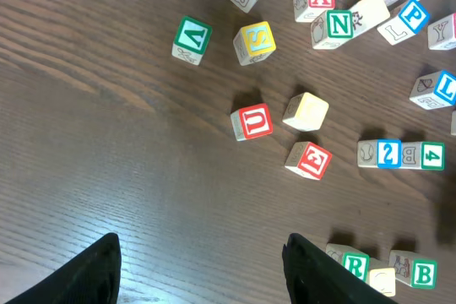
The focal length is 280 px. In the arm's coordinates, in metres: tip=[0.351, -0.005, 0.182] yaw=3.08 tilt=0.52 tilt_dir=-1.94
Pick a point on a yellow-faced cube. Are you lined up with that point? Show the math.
Yellow-faced cube: pixel (306, 111)
Where the gripper would land: (167, 192)
Gap right in the picture ≈ 0.134 m
Gap up in the picture ≈ 0.083 m
Picture right, in the arm's axes = (cos(yaw), sin(yaw)) = (cos(3.08), sin(3.08)) = (-0.998, 0.062)
Picture up, in the arm's axes = (-sin(yaw), cos(yaw)) = (-0.062, -0.998)
Move = gap right · picture right + gap up · picture up = 0.134 · (-0.998, 0.062) + 0.083 · (-0.062, -0.998) = (-0.139, -0.075) m
Target = tip + move = (0.351, -0.005) + (-0.139, -0.075) = (0.212, -0.080) m
Distance to move = √((-0.139)² + (-0.075)²) = 0.158 m
Lined up (within 0.02 m)? 0.158 ≥ 0.02, so no
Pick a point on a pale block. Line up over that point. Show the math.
Pale block: pixel (415, 267)
Where the gripper would land: (167, 192)
Gap right in the picture ≈ 0.261 m
Gap up in the picture ≈ -0.079 m
Picture right, in the arm's axes = (cos(yaw), sin(yaw)) = (cos(3.08), sin(3.08)) = (-0.998, 0.062)
Picture up, in the arm's axes = (-sin(yaw), cos(yaw)) = (-0.062, -0.998)
Move = gap right · picture right + gap up · picture up = 0.261 · (-0.998, 0.062) + (-0.079) · (-0.062, -0.998) = (-0.256, 0.095) m
Target = tip + move = (0.351, -0.005) + (-0.256, 0.095) = (0.095, 0.090) m
Distance to move = √((-0.256)² + 0.095²) = 0.273 m
Lined up already (within 0.02 m)? 0.273 ≥ 0.02, so no
